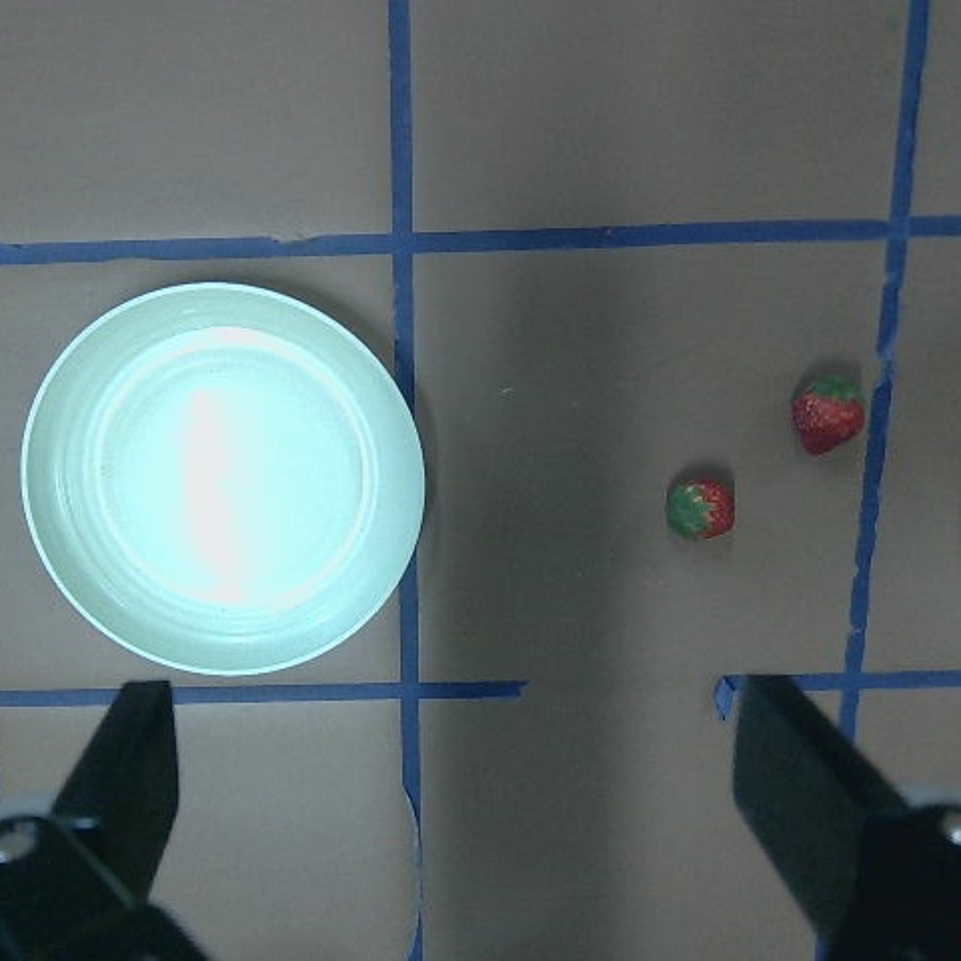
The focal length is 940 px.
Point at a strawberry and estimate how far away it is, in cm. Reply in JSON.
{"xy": [831, 401], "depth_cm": 44.0}
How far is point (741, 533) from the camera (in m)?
0.484
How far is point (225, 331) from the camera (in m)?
0.449
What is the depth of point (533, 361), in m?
0.463
